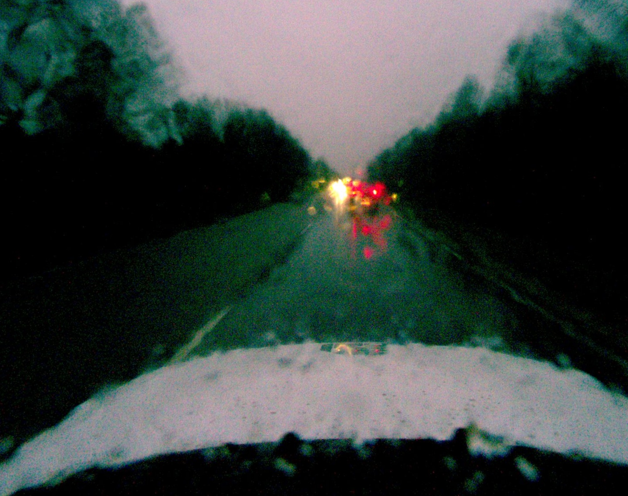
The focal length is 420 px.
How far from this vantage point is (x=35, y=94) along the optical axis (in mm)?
15183

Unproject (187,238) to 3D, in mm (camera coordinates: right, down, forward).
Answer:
(-3636, -316, 12731)

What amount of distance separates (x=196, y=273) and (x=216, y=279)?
75cm

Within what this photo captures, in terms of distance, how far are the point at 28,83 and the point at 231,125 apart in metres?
28.7

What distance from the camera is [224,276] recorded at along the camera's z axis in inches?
288

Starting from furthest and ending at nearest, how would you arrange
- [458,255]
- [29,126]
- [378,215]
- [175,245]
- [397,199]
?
[397,199] → [378,215] → [29,126] → [175,245] → [458,255]

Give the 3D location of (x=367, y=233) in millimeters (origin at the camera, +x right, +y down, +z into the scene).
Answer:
(2893, -764, 22539)

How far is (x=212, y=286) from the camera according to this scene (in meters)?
6.68

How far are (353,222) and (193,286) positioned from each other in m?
16.2

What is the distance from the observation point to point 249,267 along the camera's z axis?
8038 mm

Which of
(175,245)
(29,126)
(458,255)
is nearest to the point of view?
(458,255)

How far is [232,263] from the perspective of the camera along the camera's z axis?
8.48 metres

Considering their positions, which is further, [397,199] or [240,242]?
[397,199]

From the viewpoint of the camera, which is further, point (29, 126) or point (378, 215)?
point (378, 215)

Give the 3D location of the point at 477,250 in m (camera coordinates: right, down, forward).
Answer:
(3.77, 0.06, 9.50)

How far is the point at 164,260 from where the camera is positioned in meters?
8.98

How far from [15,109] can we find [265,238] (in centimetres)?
897

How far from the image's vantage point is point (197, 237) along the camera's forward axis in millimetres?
12809

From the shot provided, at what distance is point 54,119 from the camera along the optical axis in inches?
597

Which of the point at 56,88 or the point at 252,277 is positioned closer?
the point at 252,277

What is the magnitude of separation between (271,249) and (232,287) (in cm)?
330

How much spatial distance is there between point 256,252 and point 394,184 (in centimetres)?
2258

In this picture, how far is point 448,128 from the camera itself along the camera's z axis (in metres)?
43.3
